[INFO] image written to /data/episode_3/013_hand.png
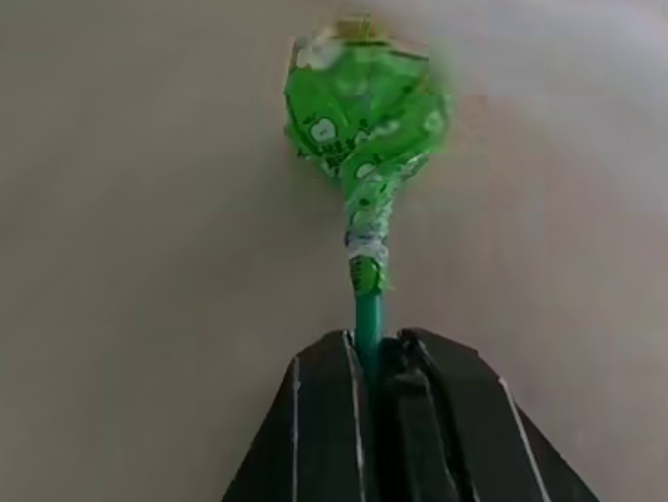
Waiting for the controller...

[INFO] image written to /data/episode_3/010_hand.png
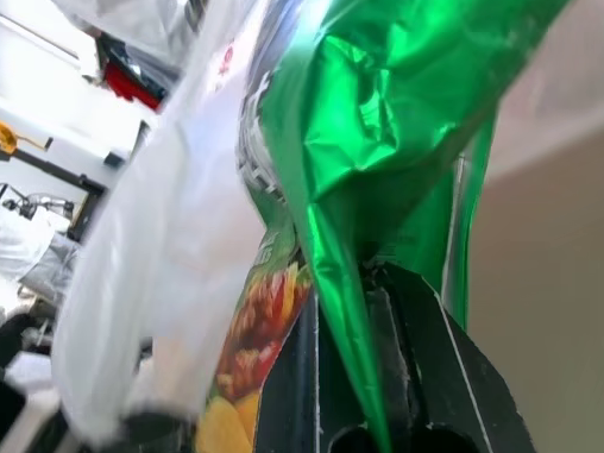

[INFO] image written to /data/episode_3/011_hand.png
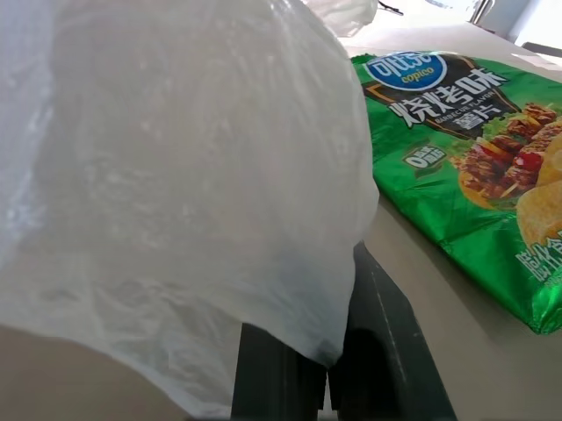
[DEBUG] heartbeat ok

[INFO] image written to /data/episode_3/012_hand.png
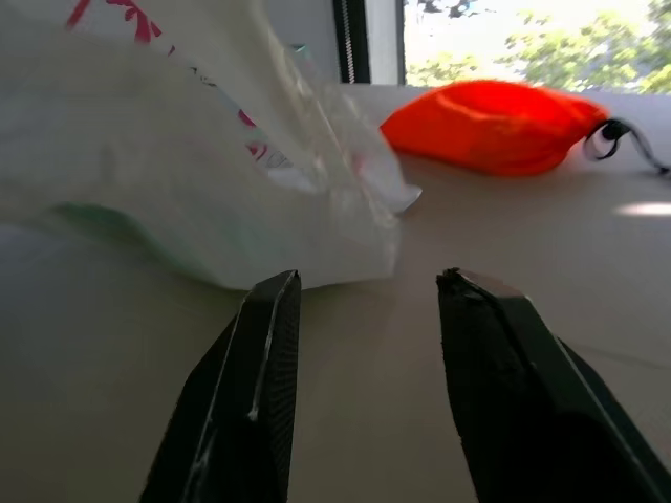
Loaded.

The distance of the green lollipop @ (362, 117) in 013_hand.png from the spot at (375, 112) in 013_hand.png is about 0.2 cm.
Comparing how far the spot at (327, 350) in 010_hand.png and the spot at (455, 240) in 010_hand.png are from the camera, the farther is the spot at (455, 240) in 010_hand.png.
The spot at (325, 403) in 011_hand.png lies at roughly 7.1 cm from the camera.
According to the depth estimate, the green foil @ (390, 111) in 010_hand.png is 6.5 cm from the camera.
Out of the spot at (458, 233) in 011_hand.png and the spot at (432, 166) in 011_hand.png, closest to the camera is the spot at (458, 233) in 011_hand.png.
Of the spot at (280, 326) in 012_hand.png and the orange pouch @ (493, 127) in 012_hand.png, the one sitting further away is the orange pouch @ (493, 127) in 012_hand.png.
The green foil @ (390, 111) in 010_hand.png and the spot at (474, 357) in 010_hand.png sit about 3.6 cm from each other.
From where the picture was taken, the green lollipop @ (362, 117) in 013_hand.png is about 11.5 cm away.
